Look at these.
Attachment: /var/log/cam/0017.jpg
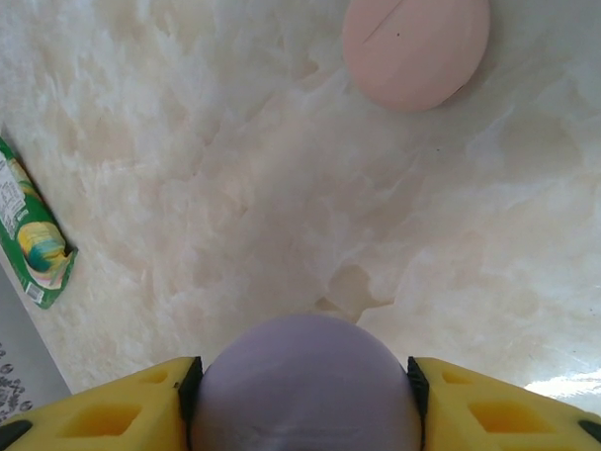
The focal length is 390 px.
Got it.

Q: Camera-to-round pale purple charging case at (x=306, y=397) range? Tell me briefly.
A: Looks like 8 cm.
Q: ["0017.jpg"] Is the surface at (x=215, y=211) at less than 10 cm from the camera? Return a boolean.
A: False
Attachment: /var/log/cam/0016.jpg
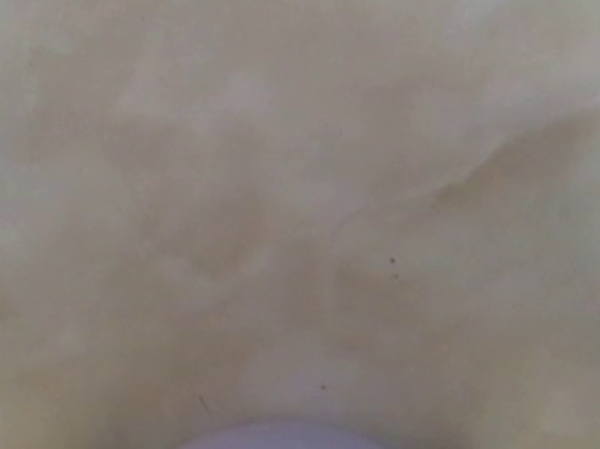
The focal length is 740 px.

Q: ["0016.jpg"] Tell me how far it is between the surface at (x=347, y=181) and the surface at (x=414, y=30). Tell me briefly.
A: About 2 cm, straight-line.
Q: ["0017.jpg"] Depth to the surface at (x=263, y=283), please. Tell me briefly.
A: 23 cm from the camera.
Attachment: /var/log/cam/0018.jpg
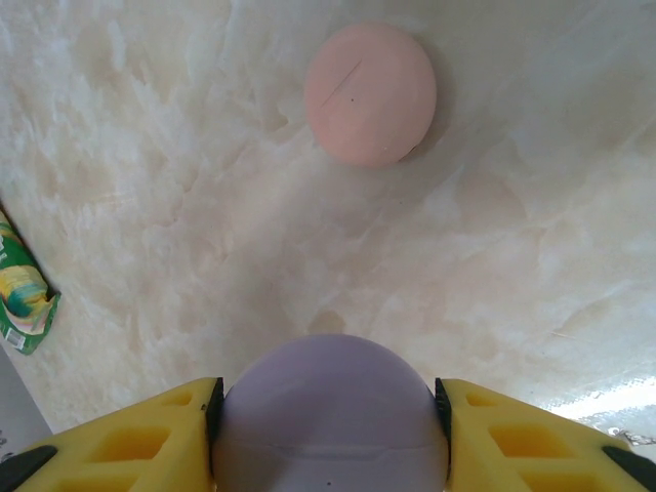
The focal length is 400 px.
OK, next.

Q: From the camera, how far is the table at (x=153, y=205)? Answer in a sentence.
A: The table at (x=153, y=205) sits about 25 cm away.
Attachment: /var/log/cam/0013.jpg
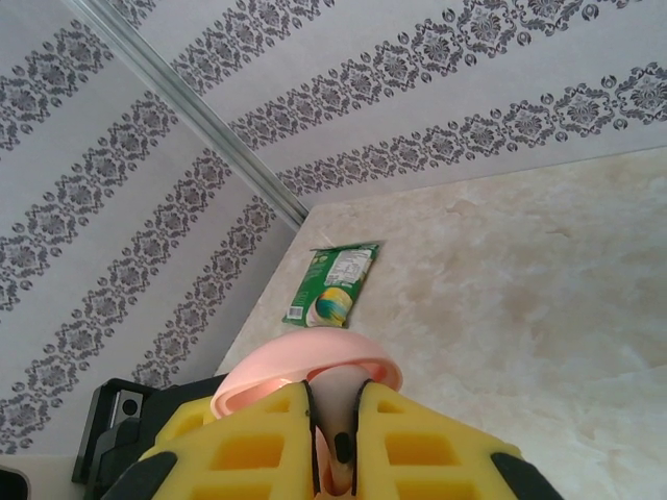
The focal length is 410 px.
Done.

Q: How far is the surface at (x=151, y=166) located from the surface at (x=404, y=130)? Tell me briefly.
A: Looks like 43 cm.
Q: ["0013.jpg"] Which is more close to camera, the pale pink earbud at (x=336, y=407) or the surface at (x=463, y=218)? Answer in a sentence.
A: It's the pale pink earbud at (x=336, y=407).
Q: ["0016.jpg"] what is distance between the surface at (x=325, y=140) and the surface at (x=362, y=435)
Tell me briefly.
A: About 4 cm apart.
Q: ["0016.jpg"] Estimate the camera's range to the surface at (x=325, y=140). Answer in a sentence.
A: The camera is 9 cm from the surface at (x=325, y=140).
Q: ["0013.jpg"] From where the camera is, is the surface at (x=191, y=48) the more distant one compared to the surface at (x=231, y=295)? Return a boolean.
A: False
